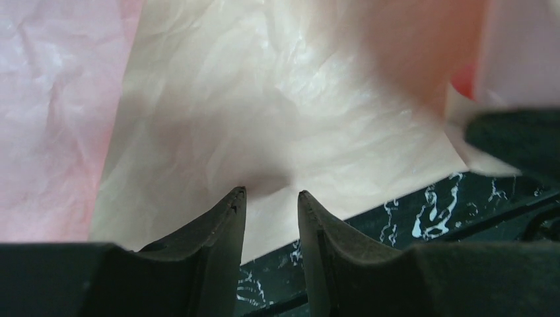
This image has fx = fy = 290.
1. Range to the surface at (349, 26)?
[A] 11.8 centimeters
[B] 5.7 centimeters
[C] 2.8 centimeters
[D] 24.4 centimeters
[A] 11.8 centimeters
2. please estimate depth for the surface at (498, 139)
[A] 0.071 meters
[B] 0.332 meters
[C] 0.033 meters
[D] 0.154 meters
[A] 0.071 meters
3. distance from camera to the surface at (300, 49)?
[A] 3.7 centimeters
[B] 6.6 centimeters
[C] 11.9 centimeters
[C] 11.9 centimeters
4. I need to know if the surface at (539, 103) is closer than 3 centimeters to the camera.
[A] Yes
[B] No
[B] No
